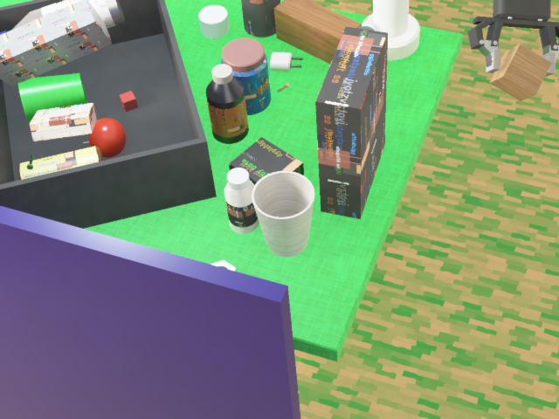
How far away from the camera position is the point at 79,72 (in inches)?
65.61

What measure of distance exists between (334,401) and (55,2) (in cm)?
96.3

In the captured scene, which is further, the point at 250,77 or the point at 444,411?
the point at 444,411

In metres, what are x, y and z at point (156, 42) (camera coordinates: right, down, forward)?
(-0.211, -0.288, 1.703)

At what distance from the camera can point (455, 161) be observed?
7.926 feet

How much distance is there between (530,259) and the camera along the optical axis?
2215 mm

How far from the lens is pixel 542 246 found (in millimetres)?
2236

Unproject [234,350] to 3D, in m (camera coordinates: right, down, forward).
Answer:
(-0.046, 0.146, 1.021)

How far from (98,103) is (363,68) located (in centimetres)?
51.2

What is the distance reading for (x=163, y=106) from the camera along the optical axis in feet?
5.248

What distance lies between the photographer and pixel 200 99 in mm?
1610

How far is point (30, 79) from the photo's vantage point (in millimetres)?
1555

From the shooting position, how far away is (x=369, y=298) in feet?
7.136

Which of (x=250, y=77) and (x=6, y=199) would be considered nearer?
(x=6, y=199)

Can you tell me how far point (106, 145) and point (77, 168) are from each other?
13.7 cm

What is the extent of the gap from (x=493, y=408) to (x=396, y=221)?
0.516m

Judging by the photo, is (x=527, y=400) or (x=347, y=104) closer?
(x=347, y=104)
